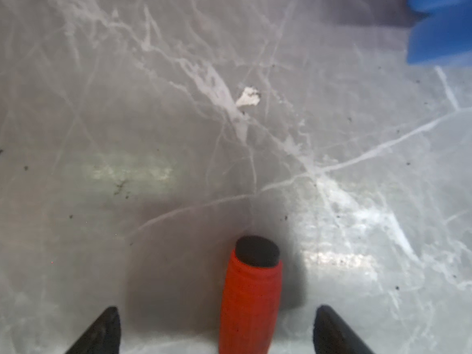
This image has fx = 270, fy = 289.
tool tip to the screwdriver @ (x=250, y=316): 15 mm
